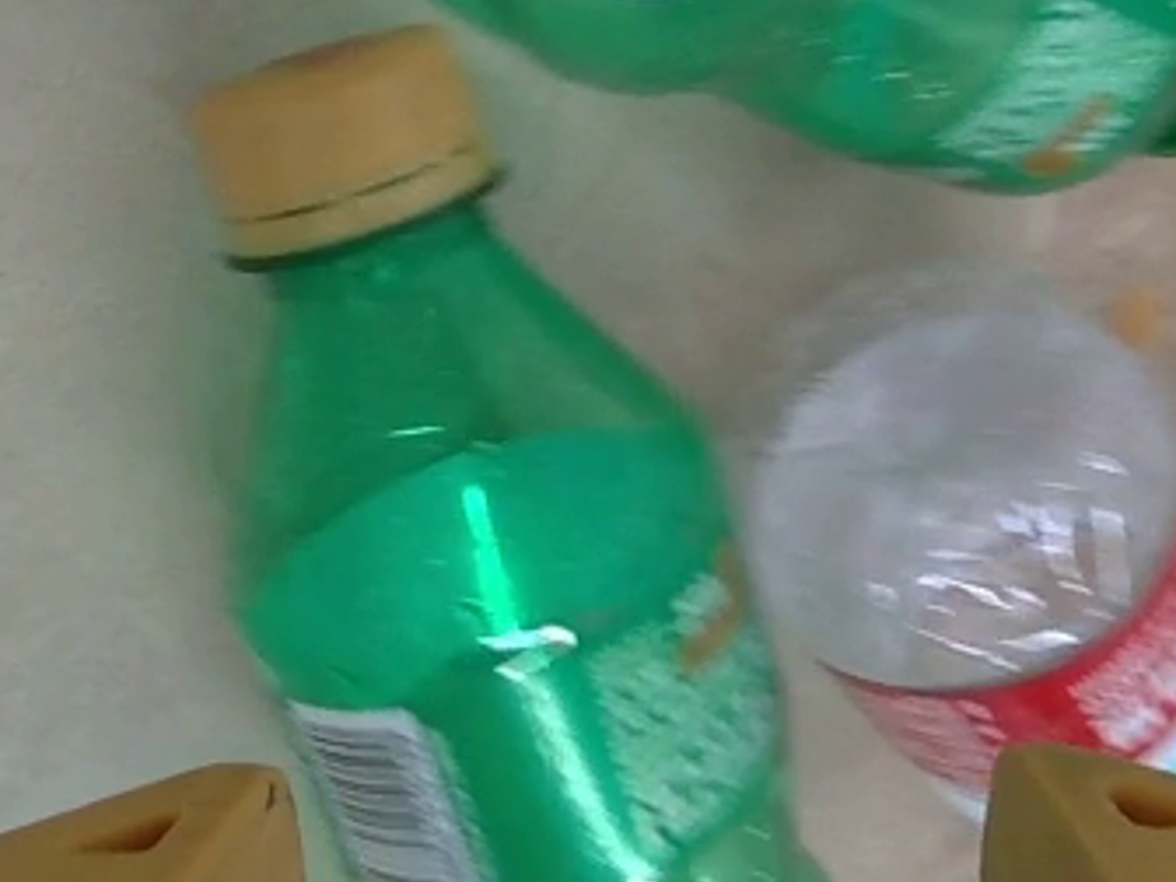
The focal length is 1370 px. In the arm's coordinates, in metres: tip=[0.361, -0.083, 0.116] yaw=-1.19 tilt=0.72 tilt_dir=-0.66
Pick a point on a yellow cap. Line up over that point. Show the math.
Yellow cap: pixel (348, 138)
Where the gripper would land: (270, 582)
Offset right in the image ≈ 0.007 m
Offset up in the image ≈ 0.047 m
Image right, in the arm's axes = (cos(yaw), sin(yaw)) = (cos(-1.19), sin(-1.19)) = (0.372, -0.928)
Image up, in the arm's axes = (-sin(yaw), cos(yaw)) = (0.928, 0.372)
Move = offset right * image right + offset up * image up = 0.007 * (0.372, -0.928) + 0.047 * (0.928, 0.372) = (0.046, 0.011) m
New position = tip + move = (0.361, -0.083) + (0.046, 0.011) = (0.407, -0.072) m
Length of the move = sqrt(0.046^2 + 0.011^2) = 0.047 m
Already lined up (within 0.02 m)? 0.047 >= 0.02, so no
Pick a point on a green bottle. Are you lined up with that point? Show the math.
Green bottle: pixel (498, 617)
Where the gripper would land: (270, 582)
Offset right in the image ≈ 0.018 m
Offset up in the image ≈ -0.002 m
Image right, in the arm's axes = (cos(yaw), sin(yaw)) = (cos(-1.19), sin(-1.19)) = (0.372, -0.928)
Image up, in the arm's axes = (-sin(yaw), cos(yaw)) = (0.928, 0.372)
Move = offset right * image right + offset up * image up = 0.018 * (0.372, -0.928) + (-0.002) * (0.928, 0.372) = (0.005, -0.017) m
New position = tip + move = (0.361, -0.083) + (0.005, -0.017) = (0.366, -0.100) m
Length of the move = sqrt(0.005^2 + (-0.017)^2) = 0.018 m
Lined up (within 0.02 m)? 0.018 < 0.02, so yes
